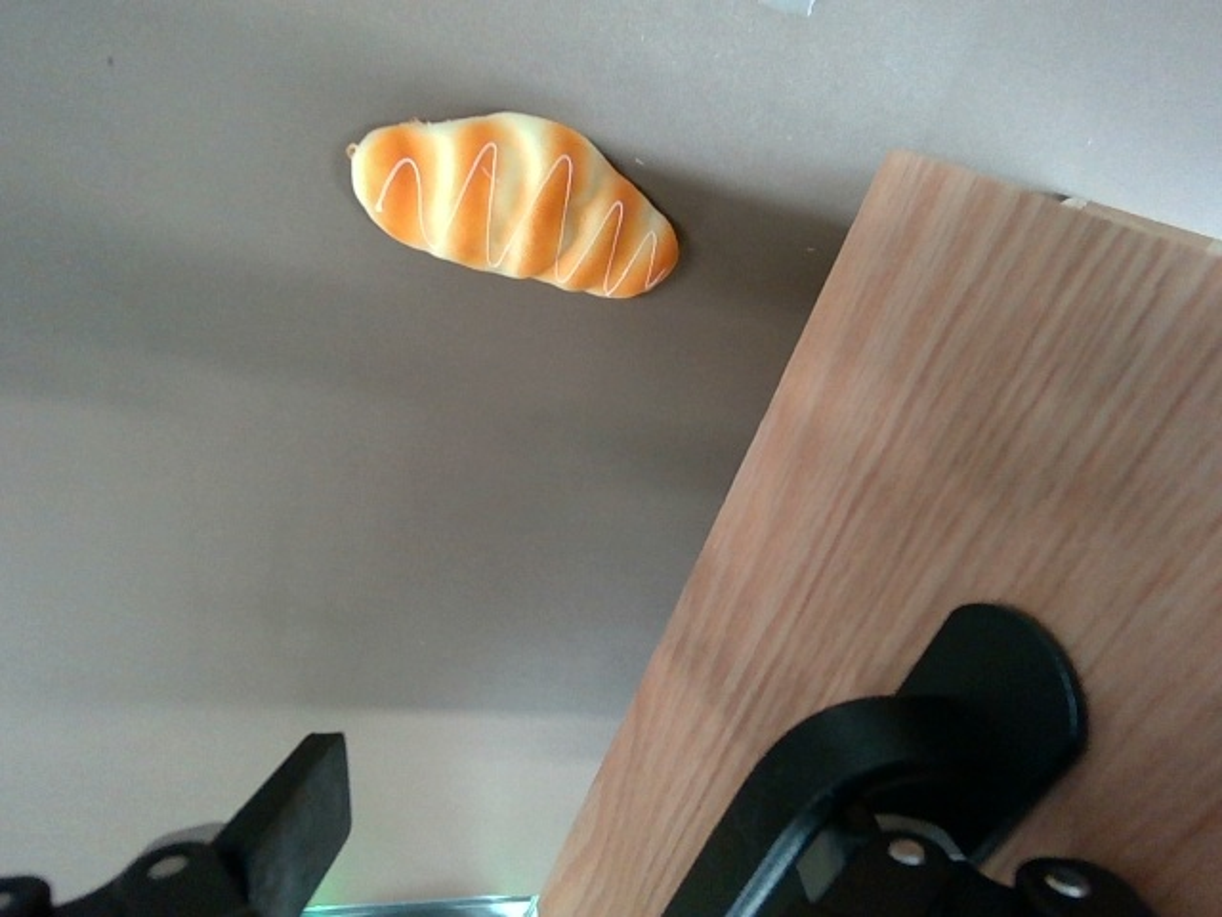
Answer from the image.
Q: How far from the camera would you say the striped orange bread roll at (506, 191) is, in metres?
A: Roughly 0.275 metres.
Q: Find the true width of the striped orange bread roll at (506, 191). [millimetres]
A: Probably around 59 millimetres.
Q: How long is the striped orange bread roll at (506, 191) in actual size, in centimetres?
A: Somewhere around 12.9 centimetres.
